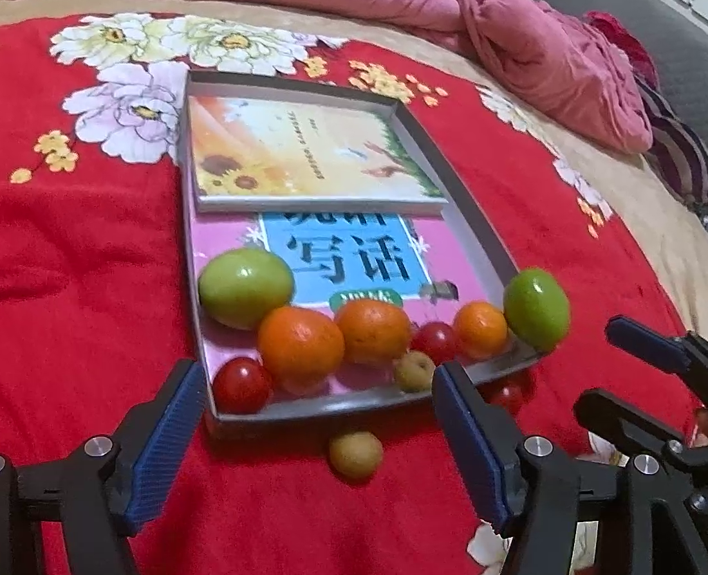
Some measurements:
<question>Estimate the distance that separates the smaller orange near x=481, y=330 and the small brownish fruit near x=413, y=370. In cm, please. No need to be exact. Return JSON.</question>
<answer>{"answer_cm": 6}</answer>
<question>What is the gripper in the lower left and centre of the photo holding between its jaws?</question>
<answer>It isn't holding anything, as its jaws are open and apart.</answer>
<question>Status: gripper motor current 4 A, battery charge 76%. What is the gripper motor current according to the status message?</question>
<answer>The gripper motor current is 4 A.</answer>
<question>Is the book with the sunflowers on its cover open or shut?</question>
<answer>Shut</answer>
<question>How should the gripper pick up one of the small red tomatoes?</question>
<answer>Gently, without squeezing hard</answer>
